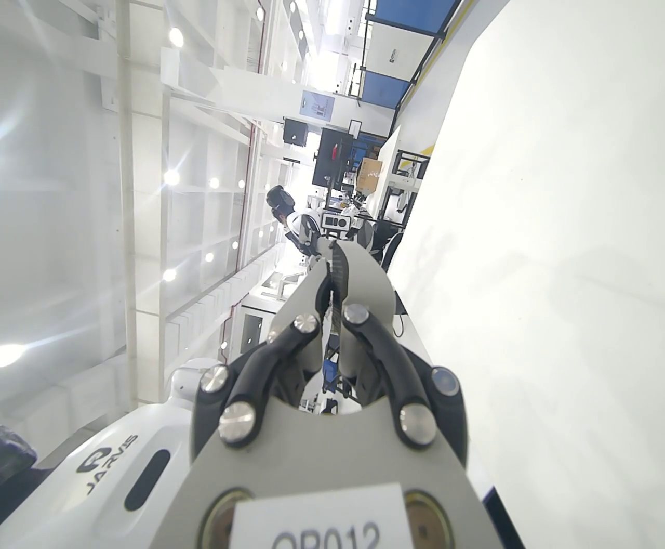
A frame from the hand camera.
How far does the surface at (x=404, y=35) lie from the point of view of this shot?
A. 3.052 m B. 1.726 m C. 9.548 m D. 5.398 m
A.
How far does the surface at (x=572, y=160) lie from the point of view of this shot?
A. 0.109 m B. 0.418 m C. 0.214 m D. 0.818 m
C.
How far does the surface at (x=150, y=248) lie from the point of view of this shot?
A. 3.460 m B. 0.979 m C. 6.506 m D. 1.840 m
A.
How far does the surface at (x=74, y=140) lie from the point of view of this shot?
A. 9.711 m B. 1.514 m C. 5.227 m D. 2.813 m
D.
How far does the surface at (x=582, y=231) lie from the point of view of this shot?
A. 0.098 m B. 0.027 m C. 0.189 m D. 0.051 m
C.
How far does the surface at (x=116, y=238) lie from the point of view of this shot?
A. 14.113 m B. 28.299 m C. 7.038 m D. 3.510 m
D.
